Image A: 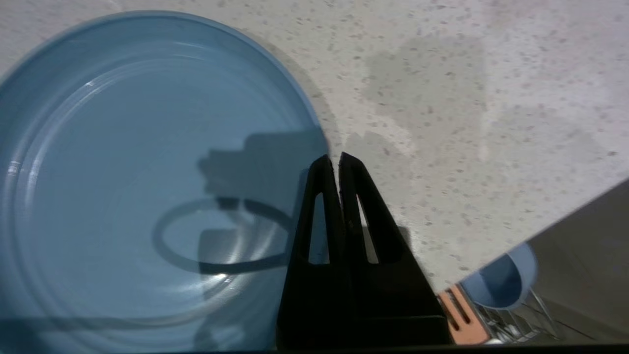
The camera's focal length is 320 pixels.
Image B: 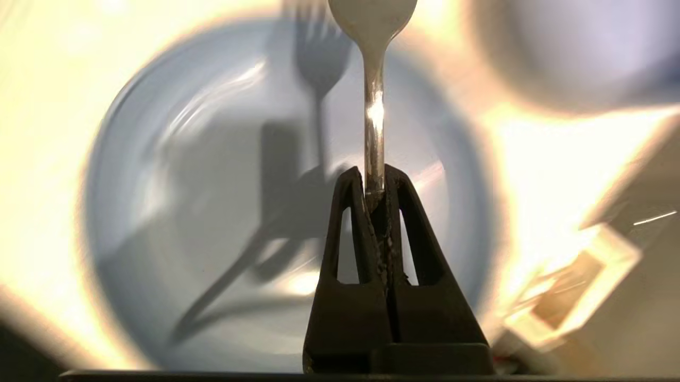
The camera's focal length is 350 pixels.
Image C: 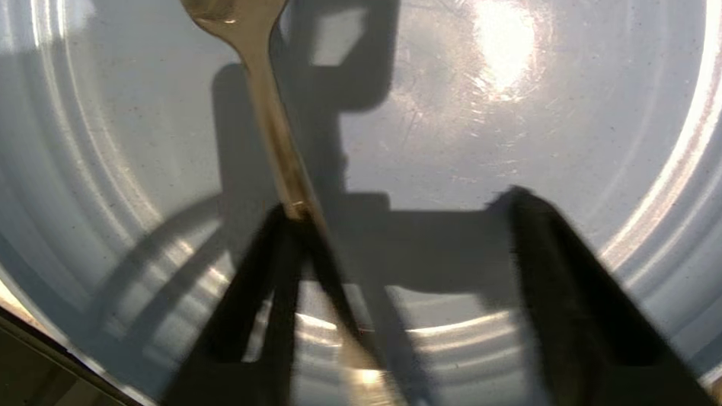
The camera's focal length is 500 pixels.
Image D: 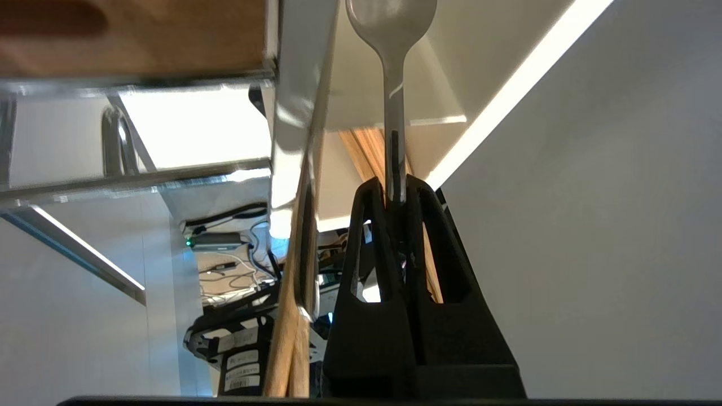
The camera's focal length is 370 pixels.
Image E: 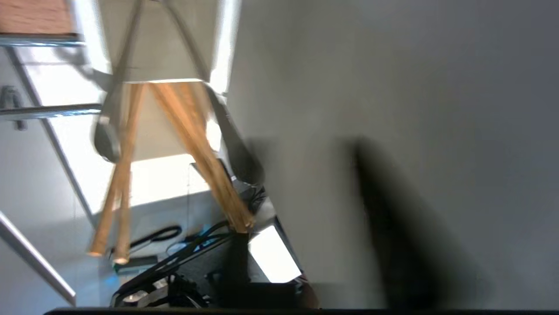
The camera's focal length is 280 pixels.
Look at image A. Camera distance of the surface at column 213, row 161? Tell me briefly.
Measured from the camera, the surface at column 213, row 161 is 17.7cm away.

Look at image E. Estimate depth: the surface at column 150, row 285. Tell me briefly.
Seen from the camera, the surface at column 150, row 285 lies at a depth of 42.2cm.

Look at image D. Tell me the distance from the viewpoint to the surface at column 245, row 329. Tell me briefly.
Relative to the camera, the surface at column 245, row 329 sits at a depth of 42.3cm.

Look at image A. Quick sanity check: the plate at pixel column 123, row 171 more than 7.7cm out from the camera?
yes

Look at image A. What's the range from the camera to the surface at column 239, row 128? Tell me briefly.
Seen from the camera, the surface at column 239, row 128 lies at a depth of 17.7cm.

